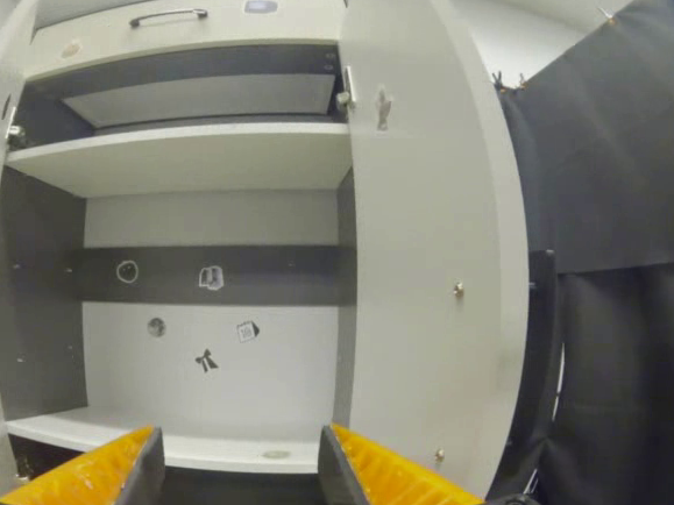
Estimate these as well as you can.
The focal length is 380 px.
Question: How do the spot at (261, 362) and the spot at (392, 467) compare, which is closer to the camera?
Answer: It looks like the spot at (392, 467) is nearer.

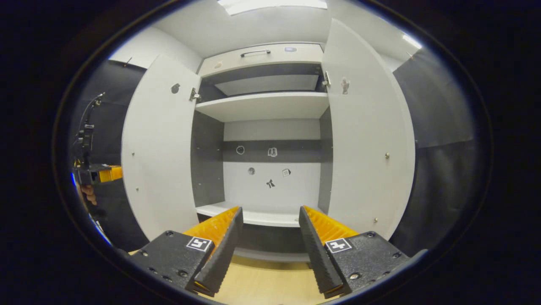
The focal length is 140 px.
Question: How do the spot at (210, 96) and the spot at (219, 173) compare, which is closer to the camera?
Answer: It looks like the spot at (210, 96) is nearer.

